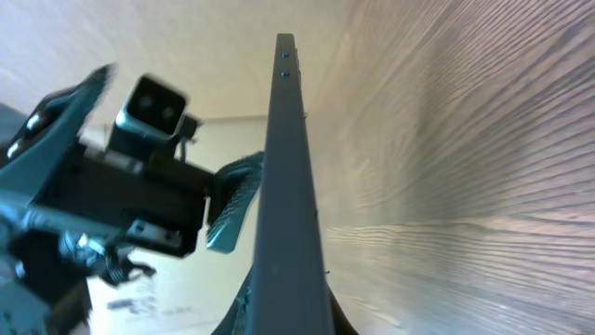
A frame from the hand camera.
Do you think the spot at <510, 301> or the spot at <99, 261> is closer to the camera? the spot at <99, 261>
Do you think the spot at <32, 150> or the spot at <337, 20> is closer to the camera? the spot at <32, 150>
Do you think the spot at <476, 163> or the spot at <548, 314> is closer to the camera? the spot at <548, 314>
